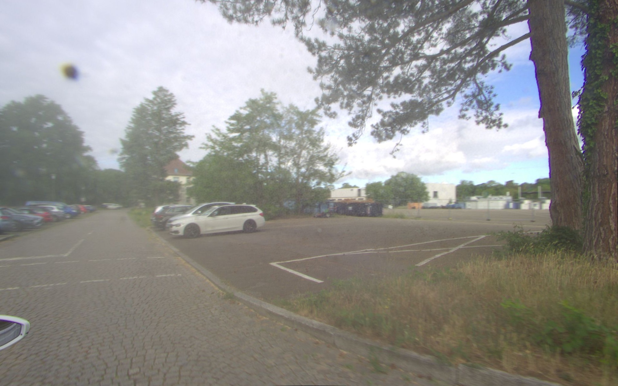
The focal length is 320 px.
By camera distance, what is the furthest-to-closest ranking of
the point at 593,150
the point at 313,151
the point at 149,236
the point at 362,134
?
the point at 313,151 → the point at 149,236 → the point at 362,134 → the point at 593,150

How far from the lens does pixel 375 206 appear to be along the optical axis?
1399 inches

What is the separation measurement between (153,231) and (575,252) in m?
18.9

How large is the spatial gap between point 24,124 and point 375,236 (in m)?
93.8

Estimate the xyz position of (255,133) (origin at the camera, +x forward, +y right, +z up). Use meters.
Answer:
(25.33, -4.29, 5.06)

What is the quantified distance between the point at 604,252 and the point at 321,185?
2342 centimetres

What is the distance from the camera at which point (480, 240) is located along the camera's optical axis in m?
11.3

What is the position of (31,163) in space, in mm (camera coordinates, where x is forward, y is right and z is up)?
(70917, -62343, 7668)

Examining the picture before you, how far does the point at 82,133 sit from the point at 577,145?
95341mm

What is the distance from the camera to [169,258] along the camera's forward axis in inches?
373

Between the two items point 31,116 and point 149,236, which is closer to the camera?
point 149,236

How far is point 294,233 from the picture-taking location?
49.8 feet

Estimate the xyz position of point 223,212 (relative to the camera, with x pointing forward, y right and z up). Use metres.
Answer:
(16.43, -4.47, -0.66)

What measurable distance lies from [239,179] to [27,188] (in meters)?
73.0

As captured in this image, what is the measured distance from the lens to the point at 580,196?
23.6ft

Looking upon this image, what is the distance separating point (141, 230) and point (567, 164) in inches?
804

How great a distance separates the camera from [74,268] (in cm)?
748

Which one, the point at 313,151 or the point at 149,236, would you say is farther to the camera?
the point at 313,151

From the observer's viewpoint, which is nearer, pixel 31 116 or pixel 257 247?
pixel 257 247

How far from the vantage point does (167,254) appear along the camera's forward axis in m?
10.3

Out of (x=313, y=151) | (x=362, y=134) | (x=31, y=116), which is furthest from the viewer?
(x=31, y=116)

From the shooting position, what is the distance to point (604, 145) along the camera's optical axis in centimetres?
601

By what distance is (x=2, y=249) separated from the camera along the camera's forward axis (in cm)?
1090
